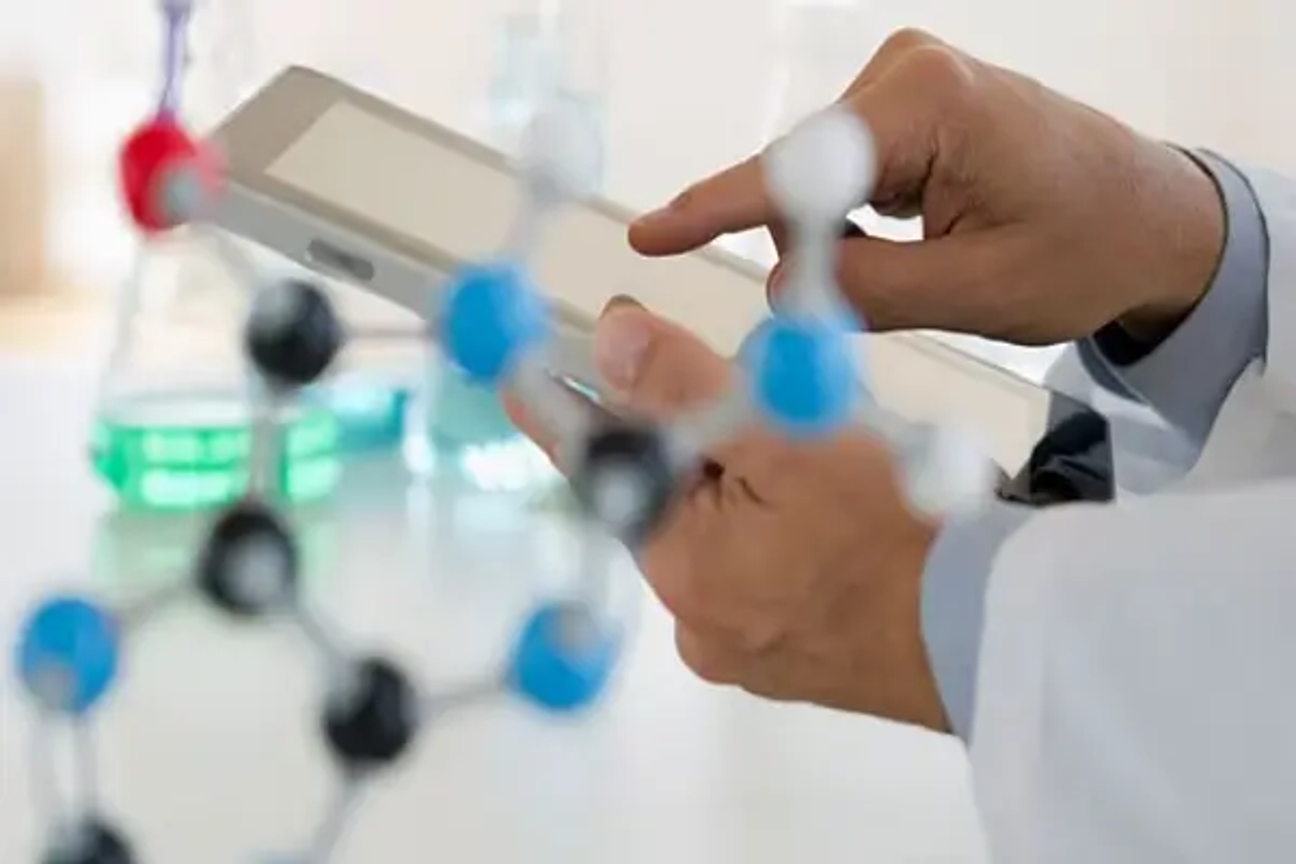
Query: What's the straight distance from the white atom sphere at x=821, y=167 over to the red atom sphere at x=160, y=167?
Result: 6.0 inches
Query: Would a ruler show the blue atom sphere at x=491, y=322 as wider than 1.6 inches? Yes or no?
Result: No
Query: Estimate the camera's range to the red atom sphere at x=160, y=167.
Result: 25.5 inches
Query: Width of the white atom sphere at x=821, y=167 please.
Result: 0.9 inches
